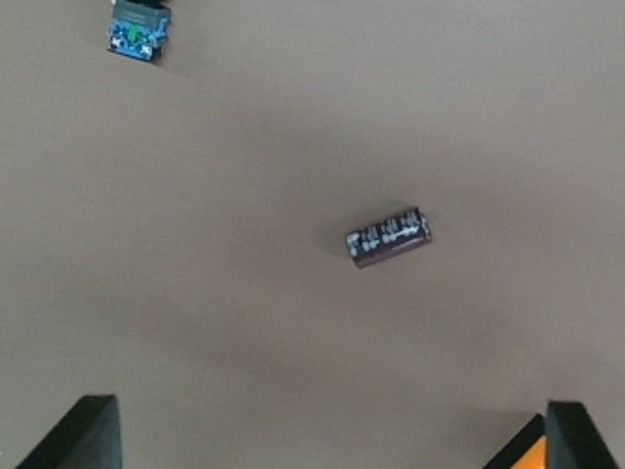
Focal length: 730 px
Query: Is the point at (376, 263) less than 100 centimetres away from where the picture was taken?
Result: yes
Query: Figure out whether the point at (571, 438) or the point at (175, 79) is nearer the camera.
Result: For the point at (175, 79) versus the point at (571, 438), closer to the camera is the point at (571, 438).
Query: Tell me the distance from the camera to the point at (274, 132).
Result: The point at (274, 132) has a depth from the camera of 57.1 centimetres.
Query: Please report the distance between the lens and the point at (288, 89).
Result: The range from the camera to the point at (288, 89) is 55.9 centimetres.
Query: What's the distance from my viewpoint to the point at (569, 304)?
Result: The depth at the point at (569, 304) is 58.5 centimetres.
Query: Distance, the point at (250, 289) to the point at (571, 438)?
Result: From the point at (250, 289) to the point at (571, 438) it is 49.3 centimetres.
